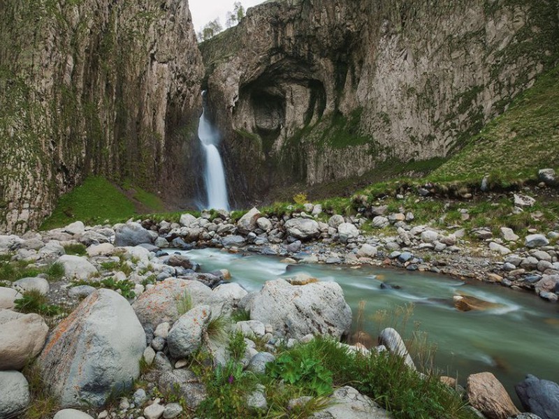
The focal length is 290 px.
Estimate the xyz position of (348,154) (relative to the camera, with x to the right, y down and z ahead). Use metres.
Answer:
(10.96, -8.73, 46.38)

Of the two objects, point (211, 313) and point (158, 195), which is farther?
point (158, 195)

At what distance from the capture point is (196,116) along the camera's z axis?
49.6 metres

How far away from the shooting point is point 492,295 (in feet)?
25.3

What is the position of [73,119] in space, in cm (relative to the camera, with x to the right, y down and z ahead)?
(-2104, -925, 2978)

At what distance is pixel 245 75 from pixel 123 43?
2278cm

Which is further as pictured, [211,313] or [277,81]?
[277,81]

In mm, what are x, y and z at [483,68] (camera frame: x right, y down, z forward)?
(20734, -14404, 29656)

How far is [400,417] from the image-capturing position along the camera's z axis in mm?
2686

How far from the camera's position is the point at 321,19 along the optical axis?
49.6 metres

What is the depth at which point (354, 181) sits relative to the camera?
44406 millimetres

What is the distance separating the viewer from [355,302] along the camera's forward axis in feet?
24.5

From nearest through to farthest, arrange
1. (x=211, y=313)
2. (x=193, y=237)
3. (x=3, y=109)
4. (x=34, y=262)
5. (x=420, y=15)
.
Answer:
1. (x=211, y=313)
2. (x=34, y=262)
3. (x=193, y=237)
4. (x=3, y=109)
5. (x=420, y=15)

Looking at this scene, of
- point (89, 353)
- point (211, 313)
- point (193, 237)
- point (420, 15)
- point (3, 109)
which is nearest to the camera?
point (89, 353)

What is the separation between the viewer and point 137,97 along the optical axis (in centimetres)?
3847

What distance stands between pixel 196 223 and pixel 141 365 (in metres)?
15.1

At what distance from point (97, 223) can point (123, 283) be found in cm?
2146

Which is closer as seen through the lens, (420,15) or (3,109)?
(3,109)

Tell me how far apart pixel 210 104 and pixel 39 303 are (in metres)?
57.1

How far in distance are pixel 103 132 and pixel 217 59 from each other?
3042 centimetres

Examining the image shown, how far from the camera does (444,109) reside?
3366cm

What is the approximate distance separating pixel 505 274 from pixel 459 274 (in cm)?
117

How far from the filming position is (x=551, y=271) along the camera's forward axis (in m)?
8.04
